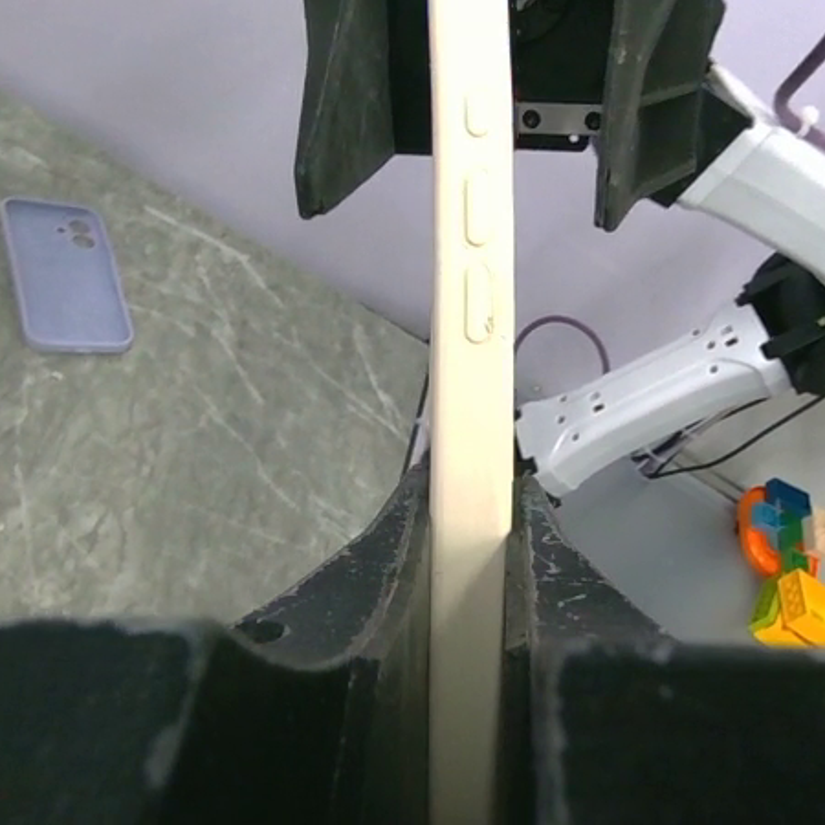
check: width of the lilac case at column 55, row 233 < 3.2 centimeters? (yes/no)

No.

